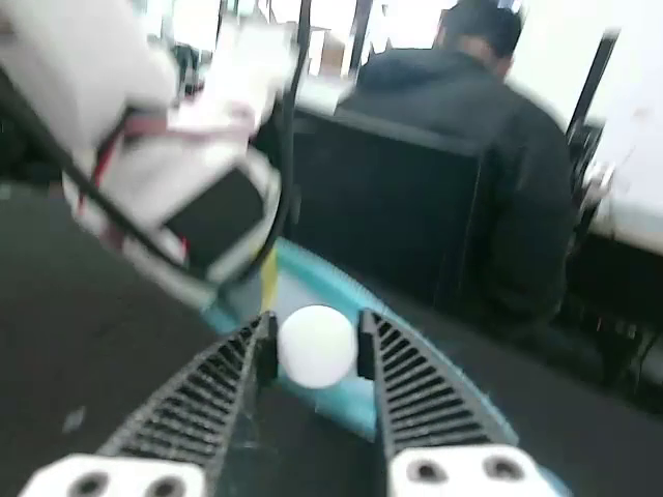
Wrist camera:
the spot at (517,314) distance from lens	71 centimetres
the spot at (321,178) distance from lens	72 centimetres
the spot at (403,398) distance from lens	9 centimetres
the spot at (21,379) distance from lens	30 centimetres
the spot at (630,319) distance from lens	111 centimetres
